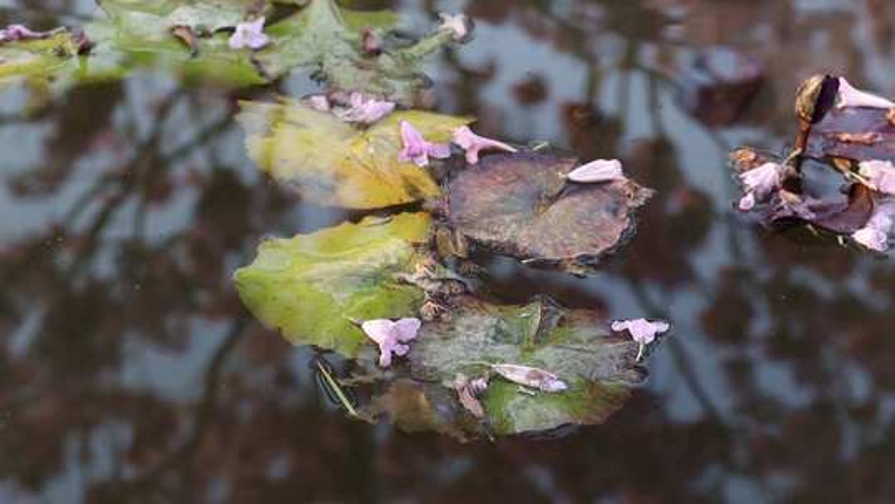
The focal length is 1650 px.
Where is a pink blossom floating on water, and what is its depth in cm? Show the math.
Location: (531, 377)
Edges: (491, 367), (567, 387)
Span in the image = √((567 − 491)² + (387 − 367)²) = 79 px
Real span ≈ 2.6 cm
Depth = focal length × real span / span in the image = 1650 × 2.6 / 79 = 54.3 cm
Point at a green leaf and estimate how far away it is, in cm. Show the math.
Location: (342, 155)
Edges: (246, 140), (438, 186)
Span in the image = √((438 − 246)² + (186 − 140)²) = 197 px
Real span ≈ 7.7 cm
Depth = focal length × real span / span in the image = 1650 × 7.7 / 197 = 64.5 cm
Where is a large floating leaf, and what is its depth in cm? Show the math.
Location: (534, 348)
Edges: (415, 342), (640, 380)
Span in the image = √((640 − 415)² + (380 − 342)²) = 228 px
Real span ≈ 7.7 cm
Depth = focal length × real span / span in the image = 1650 × 7.7 / 228 = 55.7 cm
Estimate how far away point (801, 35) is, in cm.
74.1
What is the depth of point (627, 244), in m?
0.61
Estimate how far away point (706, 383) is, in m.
0.57
